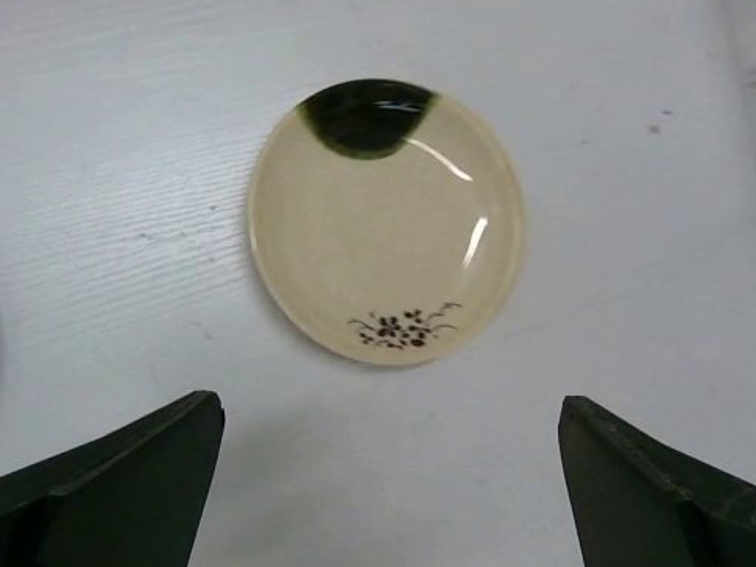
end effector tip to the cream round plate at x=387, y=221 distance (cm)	21.3
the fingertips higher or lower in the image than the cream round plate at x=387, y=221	lower
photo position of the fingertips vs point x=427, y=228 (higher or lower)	lower
